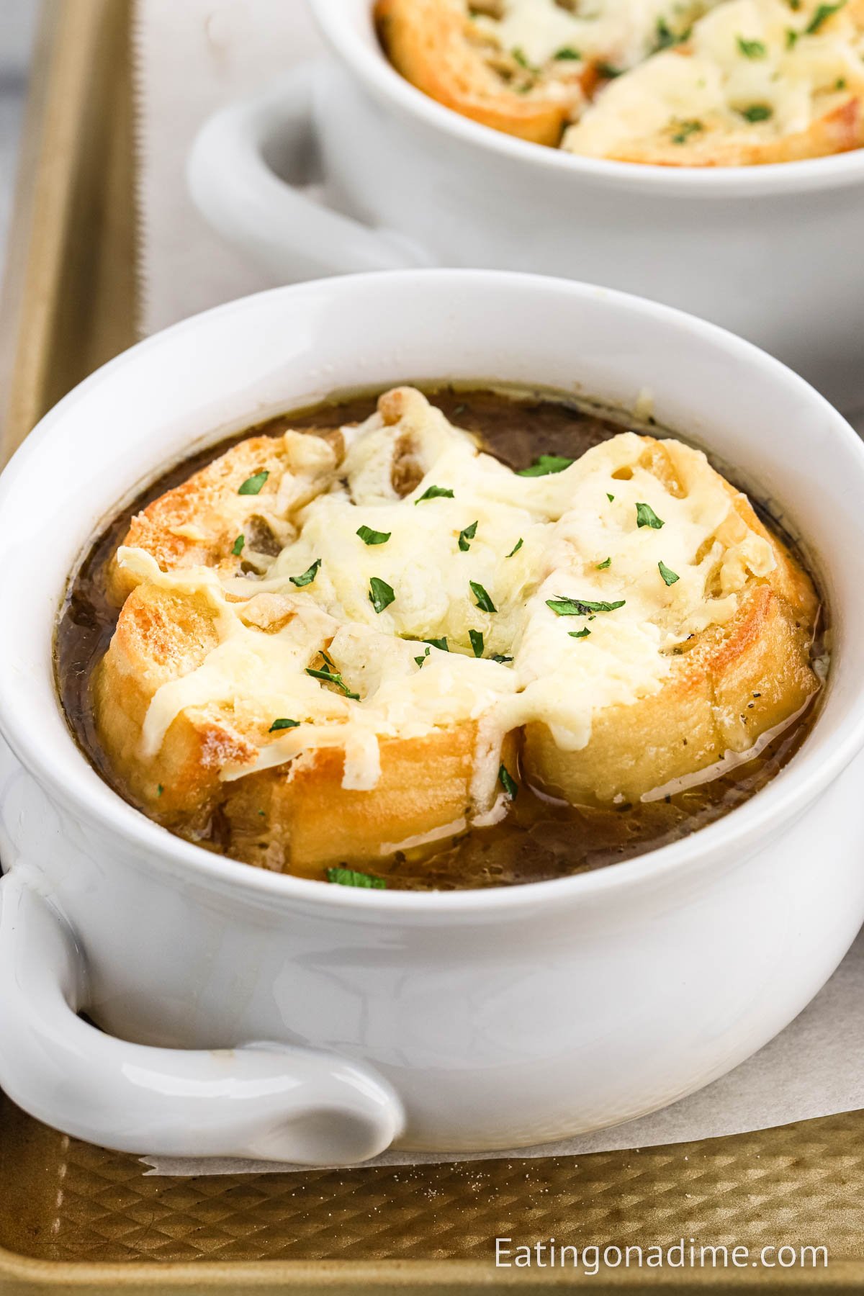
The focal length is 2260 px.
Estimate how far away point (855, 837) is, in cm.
29.6
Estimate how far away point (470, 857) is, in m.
0.29
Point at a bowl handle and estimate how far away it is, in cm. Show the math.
Location: (275, 200)
Endpoints: (215, 114), (353, 270)
Size in the image = √((353 − 215)² + (270 − 114)²) = 208 px
Real size ≈ 3.7 cm
Depth = focal length × real size ÷ size in the image = 2260 × 3.7 ÷ 208 = 40.2 cm
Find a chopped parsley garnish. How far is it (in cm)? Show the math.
Location: (580, 607)
Endpoints: (547, 607), (623, 605)
Size in the image = √((623 − 547)² + (607 − 605)²) = 76 px
Real size ≈ 1.0 cm
Depth = focal length × real size ÷ size in the image = 2260 × 1.0 ÷ 76 = 29.7 cm
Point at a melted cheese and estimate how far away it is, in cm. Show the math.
Location: (450, 596)
Endpoints: (154, 695), (755, 534)
Size in the image = √((755 − 154)² + (695 − 534)²) = 622 px
Real size ≈ 8.4 cm
Depth = focal length × real size ÷ size in the image = 2260 × 8.4 ÷ 622 = 30.5 cm
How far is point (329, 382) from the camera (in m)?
0.36
